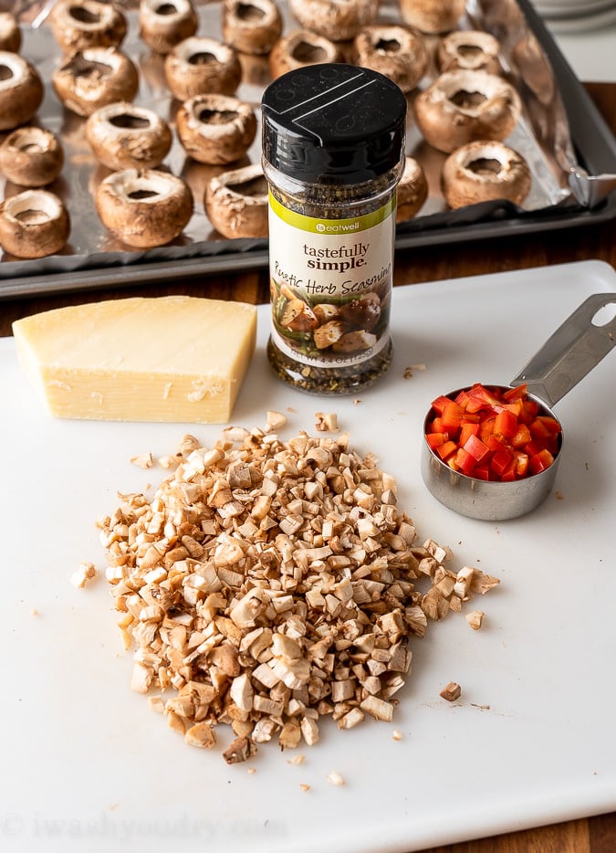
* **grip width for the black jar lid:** 5 cm
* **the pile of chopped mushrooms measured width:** 13 cm
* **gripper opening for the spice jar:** 4 cm
